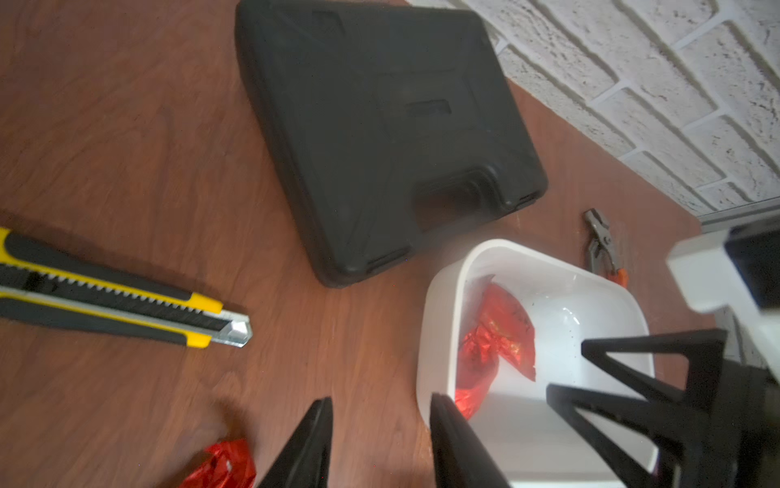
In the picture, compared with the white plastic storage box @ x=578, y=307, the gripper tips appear lower.
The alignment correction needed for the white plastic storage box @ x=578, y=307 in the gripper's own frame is 23.2 cm right and 11.7 cm down.
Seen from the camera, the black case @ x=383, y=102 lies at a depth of 20.7 cm.
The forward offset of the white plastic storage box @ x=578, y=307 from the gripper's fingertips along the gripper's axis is 19.9 cm.
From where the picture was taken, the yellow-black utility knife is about 15.2 cm away.
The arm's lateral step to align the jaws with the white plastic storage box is 23.2 cm right.
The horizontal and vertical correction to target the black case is 0.1 cm left and 8.8 cm up.
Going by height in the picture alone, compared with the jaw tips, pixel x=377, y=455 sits lower.
